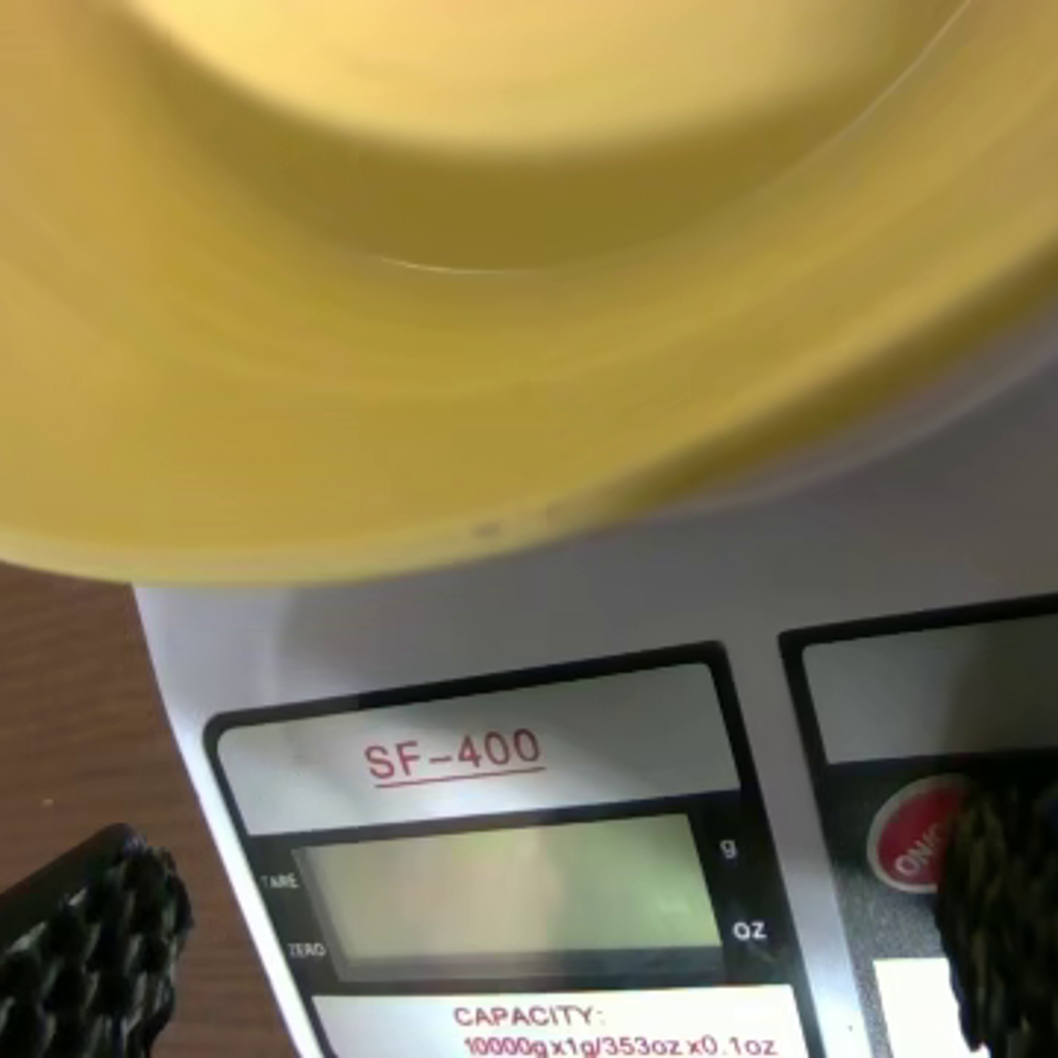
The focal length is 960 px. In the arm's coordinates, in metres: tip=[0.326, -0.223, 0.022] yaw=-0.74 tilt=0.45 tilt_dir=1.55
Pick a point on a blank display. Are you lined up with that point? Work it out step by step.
Blank display: pixel (521, 900)
Going straight down, the gripper lands at: (583, 821)
Gap right in the picture ≈ -0.008 m
Gap up in the picture ≈ -0.012 m
Picture right, in the arm's axes = (cos(yaw), sin(yaw)) = (cos(-0.74), sin(-0.74)) = (0.738, -0.674)
Picture up, in the arm's axes = (-sin(yaw), cos(yaw)) = (0.674, 0.738)
Move = gap right × picture right + gap up × picture up = -0.008 × (0.738, -0.674) + (-0.012) × (0.674, 0.738) = (-0.014, -0.003) m
Goal = tip + move = (0.326, -0.223) + (-0.014, -0.003) = (0.312, -0.226) m
Distance to move = √((-0.014)² + (-0.003)²) = 0.014 m
Lined up (within 0.02 m)? 0.014 < 0.02, so yes
